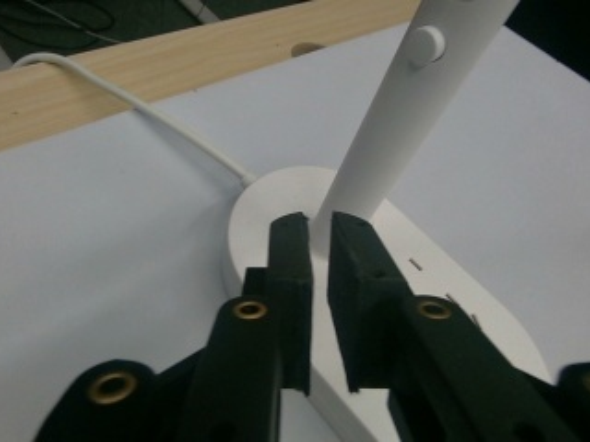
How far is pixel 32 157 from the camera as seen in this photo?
22.1cm

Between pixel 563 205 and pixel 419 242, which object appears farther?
pixel 563 205

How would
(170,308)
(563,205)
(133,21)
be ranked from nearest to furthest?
(170,308)
(563,205)
(133,21)

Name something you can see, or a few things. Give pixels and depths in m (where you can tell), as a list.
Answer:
- small round button [426,41]: 0.106 m
- white cord [120,93]

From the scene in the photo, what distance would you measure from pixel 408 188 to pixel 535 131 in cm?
16.7

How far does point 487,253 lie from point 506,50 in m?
0.289

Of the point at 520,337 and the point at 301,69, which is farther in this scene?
the point at 301,69

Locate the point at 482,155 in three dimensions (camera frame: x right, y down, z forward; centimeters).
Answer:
(14.9, -5.2, 32.4)

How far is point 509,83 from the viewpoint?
39.9 cm

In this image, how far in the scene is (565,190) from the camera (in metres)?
0.324

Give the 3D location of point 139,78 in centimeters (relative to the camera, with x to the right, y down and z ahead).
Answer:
(-12.3, -11.3, 31.1)

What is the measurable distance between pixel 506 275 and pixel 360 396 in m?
0.150

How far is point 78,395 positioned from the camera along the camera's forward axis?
54 millimetres

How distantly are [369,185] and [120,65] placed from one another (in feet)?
0.847

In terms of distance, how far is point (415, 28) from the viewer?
110 millimetres

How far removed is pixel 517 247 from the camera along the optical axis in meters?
0.275

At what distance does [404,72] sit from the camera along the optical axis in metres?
0.116

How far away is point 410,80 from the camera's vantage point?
0.380 ft
